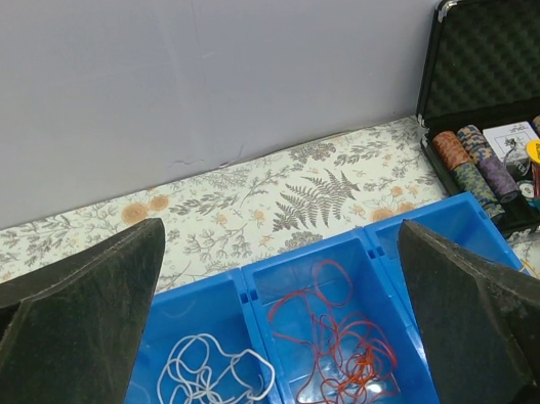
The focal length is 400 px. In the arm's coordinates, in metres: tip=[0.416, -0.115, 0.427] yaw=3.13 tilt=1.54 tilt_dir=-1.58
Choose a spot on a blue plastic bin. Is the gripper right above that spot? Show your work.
Blue plastic bin: at (271, 279)
Where the gripper would land: (282, 390)
Error right in the image ~ -0.014 m
Error up in the image ~ 0.125 m
Image right, in the arm's axes = (cos(yaw), sin(yaw)) = (cos(3.13), sin(3.13)) = (-1.000, 0.012)
Image up, in the arm's axes = (-sin(yaw), cos(yaw)) = (-0.012, -1.000)
Move = error right * image right + error up * image up = -0.014 * (-1.000, 0.012) + 0.125 * (-0.012, -1.000) = (0.013, -0.125) m
Target = tip + move = (0.416, -0.115) + (0.013, -0.125) = (0.429, -0.240) m
Distance to move = sqrt(0.013**2 + (-0.125)**2) = 0.126 m
Lined up (within 0.02 m)? 0.126 >= 0.02, so no
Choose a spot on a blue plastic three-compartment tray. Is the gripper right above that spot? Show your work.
Blue plastic three-compartment tray: at (227, 305)
Where the gripper would land: (282, 390)
Error right in the image ~ -0.066 m
Error up in the image ~ 0.103 m
Image right, in the arm's axes = (cos(yaw), sin(yaw)) = (cos(3.13), sin(3.13)) = (-1.000, 0.012)
Image up, in the arm's axes = (-sin(yaw), cos(yaw)) = (-0.012, -1.000)
Move = error right * image right + error up * image up = -0.066 * (-1.000, 0.012) + 0.103 * (-0.012, -1.000) = (0.065, -0.104) m
Target = tip + move = (0.416, -0.115) + (0.065, -0.104) = (0.481, -0.219) m
Distance to move = sqrt(0.065**2 + (-0.104)**2) = 0.123 m
Lined up (within 0.02 m)? 0.123 >= 0.02, so no
